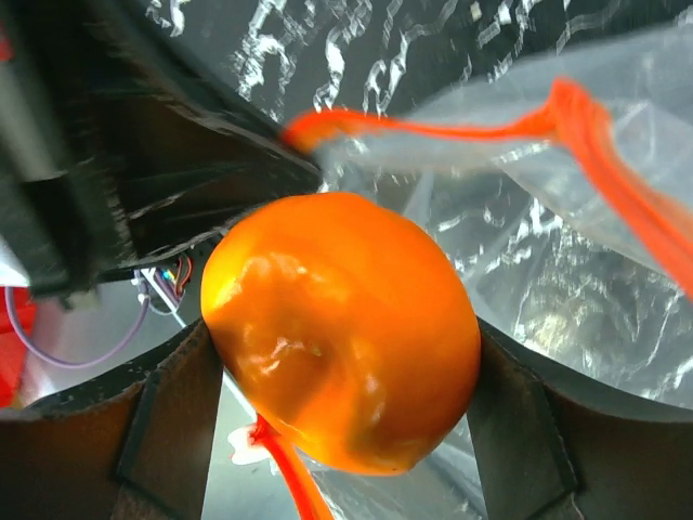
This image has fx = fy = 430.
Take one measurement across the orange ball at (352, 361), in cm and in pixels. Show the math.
Physical span ~ 7.9 cm
Edge pixels: (256, 210), (417, 462)
Apparent span = sqrt((417 - 256)**2 + (462 - 210)**2) = 299 px
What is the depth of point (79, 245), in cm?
12.5
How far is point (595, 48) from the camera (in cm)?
26.9
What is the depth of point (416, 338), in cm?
9.9
